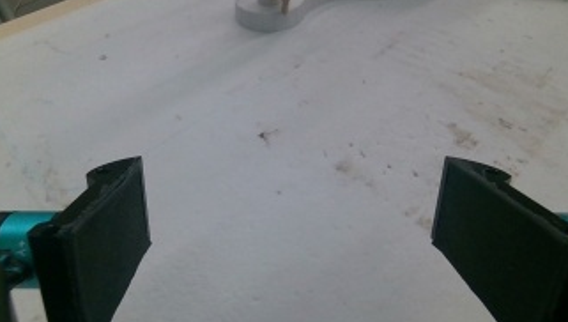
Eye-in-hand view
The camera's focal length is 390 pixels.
1. Is it more than 120 millimetres from the camera to pixel (222, 259)?
yes
2. Tell me if pixel (206, 98) is nearer to the camera than 400 millimetres.
yes
3. Work out how far pixel (89, 283) is from pixel (299, 46). I need it in millimetres. Answer in a sentence.
Pixel (89, 283) and pixel (299, 46) sit about 263 millimetres from each other.
4. Find the depth of pixel (207, 264). I need it in millimetres. Answer in a sentence.
Measured from the camera, pixel (207, 264) is 175 millimetres away.
5. What is the distance between the camera and pixel (89, 283)? I need it in millimetres. Answer in a sentence.
From where the picture was taken, pixel (89, 283) is about 70 millimetres away.
6. Estimate the distance from the camera to pixel (20, 4). I need it in millimetres. Answer in a sentence.
From where the picture was taken, pixel (20, 4) is about 1717 millimetres away.
